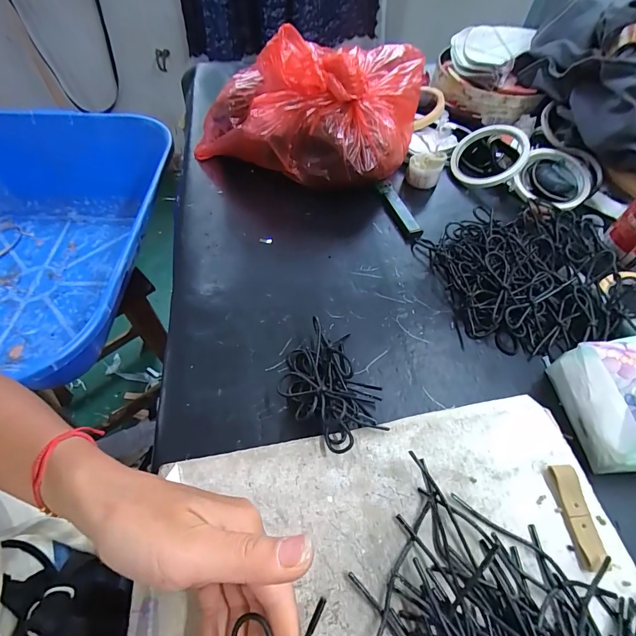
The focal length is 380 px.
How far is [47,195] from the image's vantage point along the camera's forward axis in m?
0.807

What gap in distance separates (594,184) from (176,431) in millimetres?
558

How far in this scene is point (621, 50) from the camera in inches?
16.35

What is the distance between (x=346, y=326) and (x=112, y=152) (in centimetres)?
69.6

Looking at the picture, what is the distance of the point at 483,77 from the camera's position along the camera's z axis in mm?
548

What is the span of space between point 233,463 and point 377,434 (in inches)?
4.17

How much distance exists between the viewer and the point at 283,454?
26.8 cm

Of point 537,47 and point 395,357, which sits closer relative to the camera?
point 395,357

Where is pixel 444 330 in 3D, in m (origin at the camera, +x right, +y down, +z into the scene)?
(0.124, 0.012, 0.374)

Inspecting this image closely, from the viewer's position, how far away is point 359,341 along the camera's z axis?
0.358m

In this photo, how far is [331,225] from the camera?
0.448 meters

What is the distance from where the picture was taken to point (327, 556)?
0.236 meters

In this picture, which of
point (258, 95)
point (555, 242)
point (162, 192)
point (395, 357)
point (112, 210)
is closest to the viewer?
point (395, 357)

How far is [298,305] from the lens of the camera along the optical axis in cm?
37.4

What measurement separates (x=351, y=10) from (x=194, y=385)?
1468 millimetres

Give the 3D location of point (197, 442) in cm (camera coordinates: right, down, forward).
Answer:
(-9.7, 10.0, 30.1)

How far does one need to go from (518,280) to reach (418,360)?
132mm

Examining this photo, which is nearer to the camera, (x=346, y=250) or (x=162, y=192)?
(x=346, y=250)

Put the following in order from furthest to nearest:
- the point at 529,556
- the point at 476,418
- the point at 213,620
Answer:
the point at 476,418, the point at 529,556, the point at 213,620

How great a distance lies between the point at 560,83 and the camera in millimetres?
501

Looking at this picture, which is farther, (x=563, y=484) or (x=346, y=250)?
(x=346, y=250)

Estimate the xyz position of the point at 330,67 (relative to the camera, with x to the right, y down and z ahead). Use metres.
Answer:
(0.013, -0.265, 0.396)

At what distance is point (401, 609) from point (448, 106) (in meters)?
0.593
